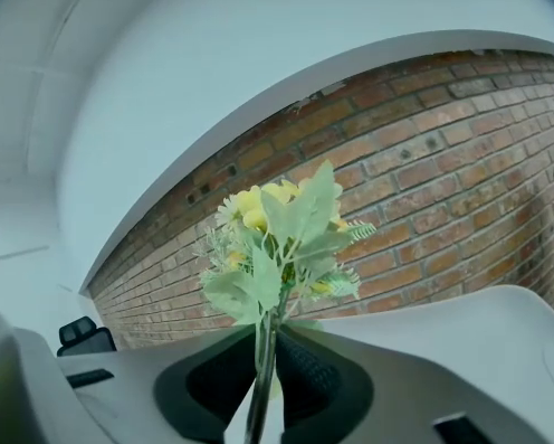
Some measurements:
Q: distance between point (x=246, y=346) and point (x=413, y=294) (centimetres)? Digits only.
48.9
the depth at the flowers at (x=279, y=238) (centimetres)? Digits only.
10.9
Which object has the greater depth, point (x=402, y=180) or point (x=290, y=224)?
point (x=402, y=180)
How far does point (x=311, y=122) lie from the point of view of this shot (centimetres)? Digits only.
41.2
How far from the camera would you say point (x=248, y=370) is (centimetres)? Digits only.
7.7
Which is farther away in this picture, point (x=413, y=294) or point (x=246, y=346)?
point (x=413, y=294)
